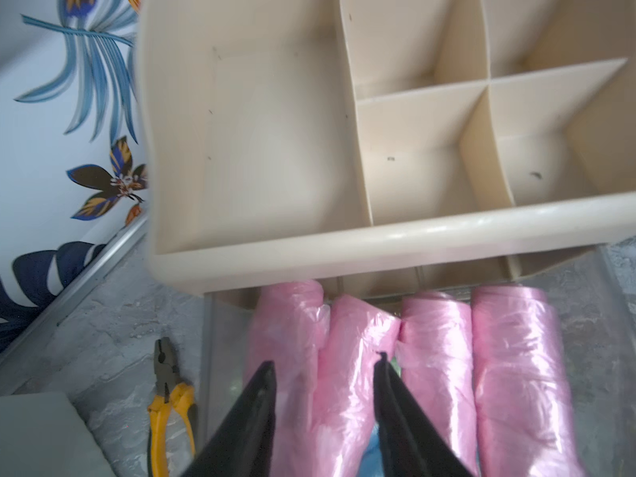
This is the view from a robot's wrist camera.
If only the left half of the picture were kept, would the pink roll @ x=526, y=436 be cropped out?
A. no B. yes
Answer:
B
If I add a logo on one half, which half keeps it off the pink roll @ x=526, y=436, right or left?
A. left B. right
Answer:
A
